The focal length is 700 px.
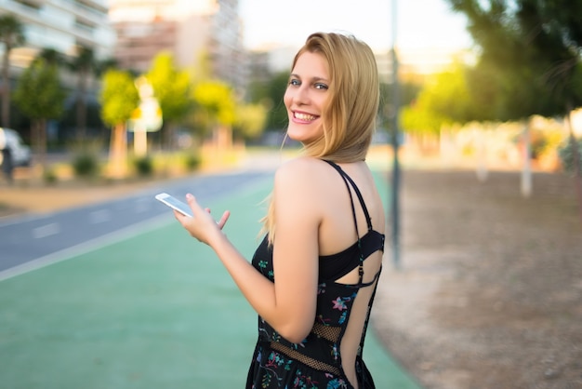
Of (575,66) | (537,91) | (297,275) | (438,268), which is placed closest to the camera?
(297,275)

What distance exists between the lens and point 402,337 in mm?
6047

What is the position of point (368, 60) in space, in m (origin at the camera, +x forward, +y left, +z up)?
(1.64, -0.18, 0.31)

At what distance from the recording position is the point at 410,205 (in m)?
19.0

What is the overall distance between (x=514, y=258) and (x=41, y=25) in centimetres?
6636

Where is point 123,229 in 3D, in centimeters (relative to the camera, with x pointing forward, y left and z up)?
(1361, 328, -68)

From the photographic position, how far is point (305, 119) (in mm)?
1712

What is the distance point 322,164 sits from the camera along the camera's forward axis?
62.3 inches

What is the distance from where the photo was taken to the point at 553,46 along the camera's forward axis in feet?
19.7

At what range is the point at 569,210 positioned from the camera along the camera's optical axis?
16219 mm

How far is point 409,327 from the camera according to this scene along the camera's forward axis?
638 centimetres

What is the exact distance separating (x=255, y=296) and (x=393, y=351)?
4322 millimetres

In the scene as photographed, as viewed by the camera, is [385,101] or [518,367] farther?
[518,367]

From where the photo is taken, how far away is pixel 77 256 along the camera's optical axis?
33.7ft

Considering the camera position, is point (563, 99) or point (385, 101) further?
point (563, 99)

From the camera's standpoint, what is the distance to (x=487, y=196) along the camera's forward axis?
823 inches

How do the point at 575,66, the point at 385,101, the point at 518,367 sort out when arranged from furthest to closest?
the point at 575,66 > the point at 518,367 > the point at 385,101

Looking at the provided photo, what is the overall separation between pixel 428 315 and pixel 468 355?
1.40 m

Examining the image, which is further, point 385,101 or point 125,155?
point 125,155

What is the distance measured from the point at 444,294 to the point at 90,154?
20.5m

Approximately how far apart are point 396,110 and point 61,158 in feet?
134

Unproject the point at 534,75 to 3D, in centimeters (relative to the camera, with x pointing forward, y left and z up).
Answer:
(657, -229, 112)

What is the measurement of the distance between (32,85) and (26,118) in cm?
2843
